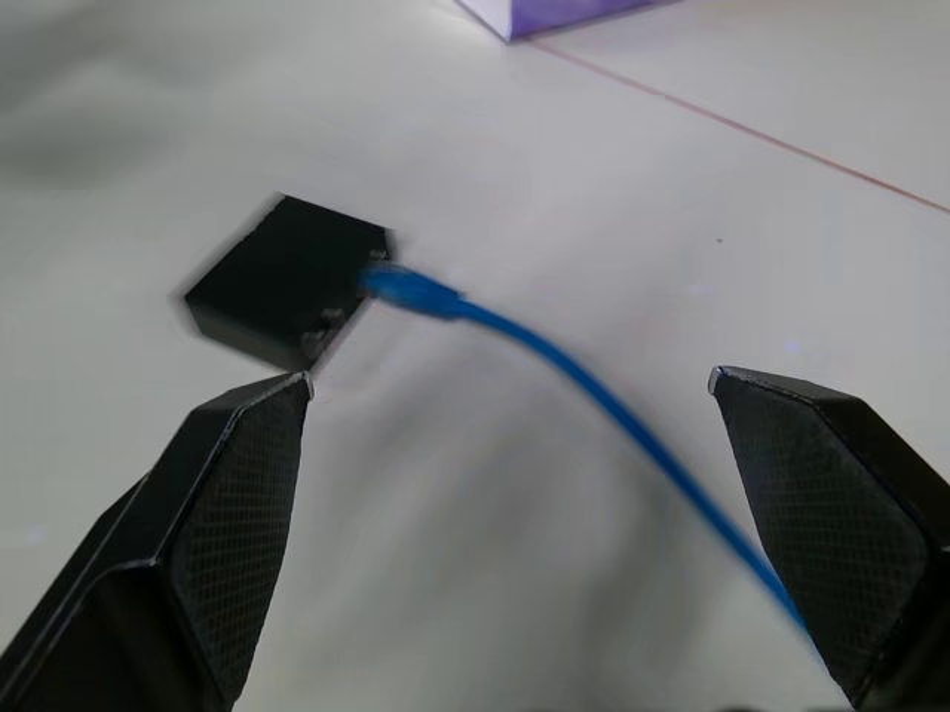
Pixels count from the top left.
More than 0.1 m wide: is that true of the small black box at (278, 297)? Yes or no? no
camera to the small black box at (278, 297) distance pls Approximately 0.175 m.
